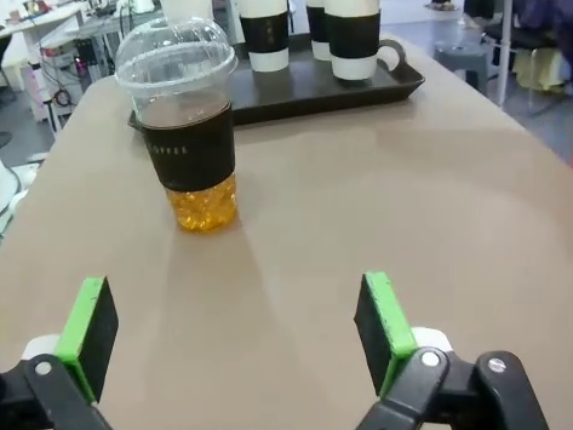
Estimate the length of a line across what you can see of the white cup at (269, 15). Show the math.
True span ≈ 7.0 cm
Edges: (241, 20), (287, 12)
Span in the image = √((287 - 241)² + (20 - 12)²) = 47 px
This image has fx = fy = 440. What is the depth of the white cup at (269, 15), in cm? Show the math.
Depth = focal length × true span / span in the image = 440 × 7.0 / 47 = 65.5 cm
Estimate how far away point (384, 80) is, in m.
0.602
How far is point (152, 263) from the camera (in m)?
0.352
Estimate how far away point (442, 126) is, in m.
0.479
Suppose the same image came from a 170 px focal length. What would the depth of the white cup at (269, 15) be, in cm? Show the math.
Depth = focal length × true span / span in the image = 170 × 7.0 / 47 = 25.3 cm
